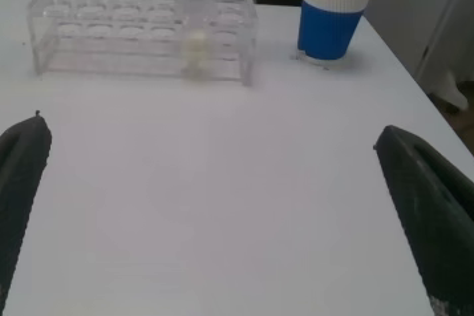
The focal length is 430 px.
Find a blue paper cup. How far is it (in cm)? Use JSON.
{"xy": [335, 3], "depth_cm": 46.6}
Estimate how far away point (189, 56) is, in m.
0.468
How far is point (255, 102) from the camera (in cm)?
44.7
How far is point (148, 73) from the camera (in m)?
0.481
